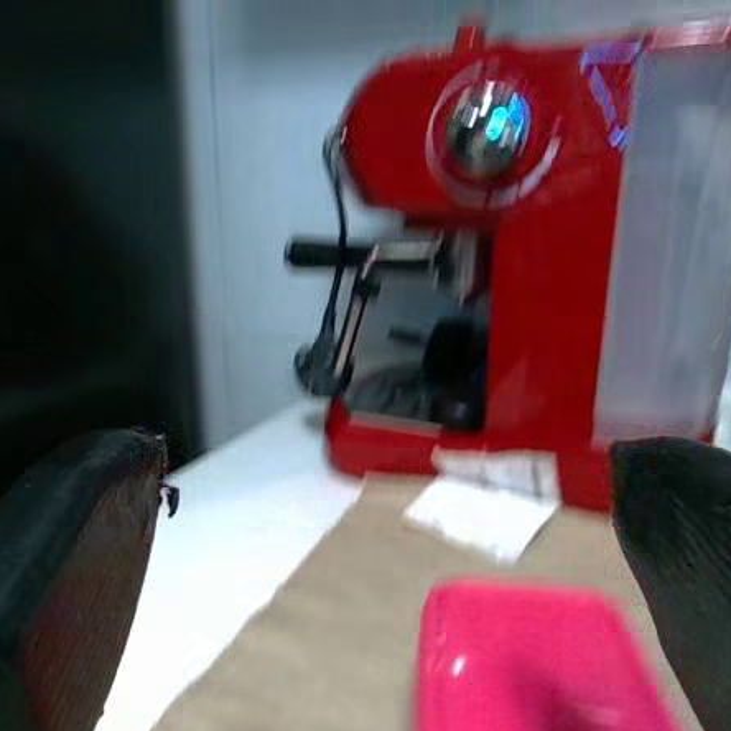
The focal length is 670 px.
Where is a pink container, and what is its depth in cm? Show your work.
Pixel: (530, 700)
Opposite edges: (415, 685), (656, 685)
Span in the image = 656 − 415 = 241 px
True span ≈ 6.4 cm
Distance = focal length × true span / span in the image = 670 × 6.4 / 241 = 17.8 cm
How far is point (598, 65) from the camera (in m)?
0.341
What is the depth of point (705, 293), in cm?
37.1
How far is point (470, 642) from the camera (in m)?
0.192
